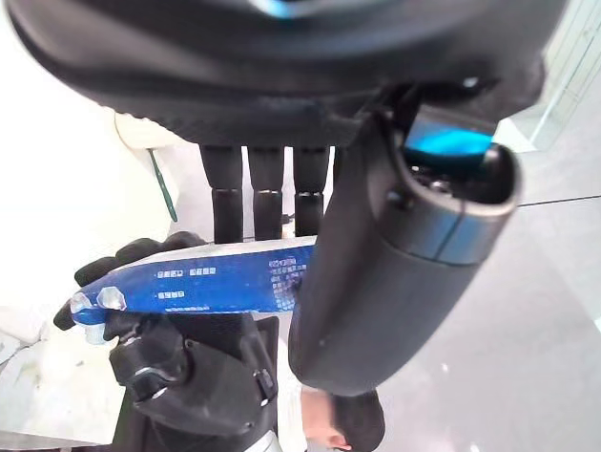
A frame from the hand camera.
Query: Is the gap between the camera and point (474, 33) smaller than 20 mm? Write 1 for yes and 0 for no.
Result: 0
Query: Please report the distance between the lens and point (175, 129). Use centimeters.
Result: 7 cm
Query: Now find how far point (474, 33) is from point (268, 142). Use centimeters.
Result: 4 cm
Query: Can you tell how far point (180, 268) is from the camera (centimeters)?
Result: 13 cm
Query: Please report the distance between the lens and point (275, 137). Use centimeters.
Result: 7 cm
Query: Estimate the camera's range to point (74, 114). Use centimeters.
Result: 41 cm
